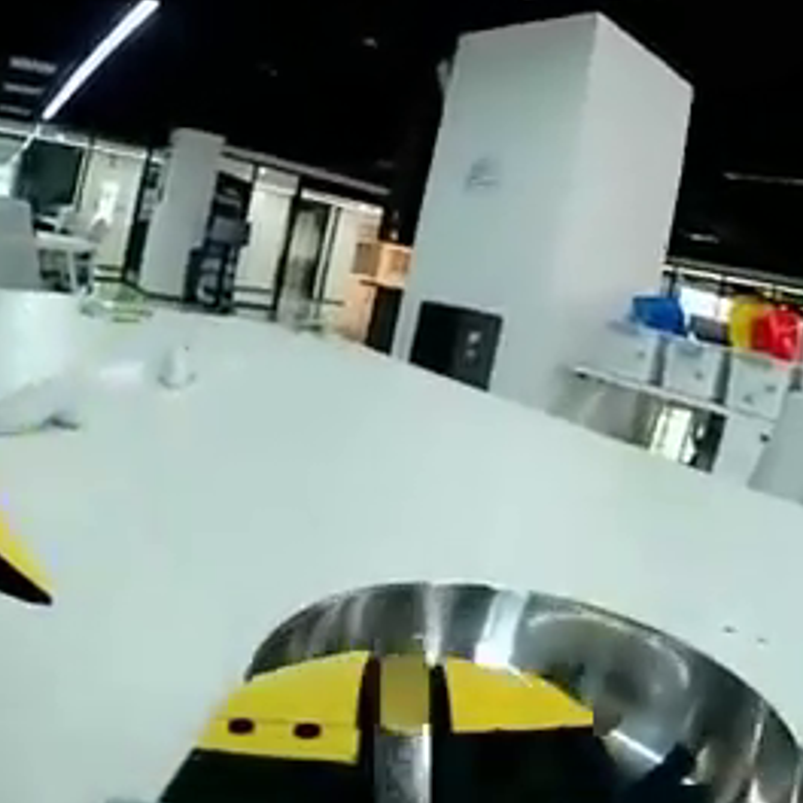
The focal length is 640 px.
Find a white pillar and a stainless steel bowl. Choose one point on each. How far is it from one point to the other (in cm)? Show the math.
White pillar: pixel (561, 147), depth ≈ 288.0 cm
Stainless steel bowl: pixel (655, 695), depth ≈ 21.6 cm
Difference in the image plane ≈ 129.0 cm
Depth difference = 288.0 − 21.6 = 266.4 cm
Straight-line distance = √(difference in the image plane² + depth difference²) = √(129.0² + 266.4²) = 296.0 cm
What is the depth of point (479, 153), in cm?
328.8
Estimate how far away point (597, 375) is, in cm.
274.7
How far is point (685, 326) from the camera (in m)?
2.600
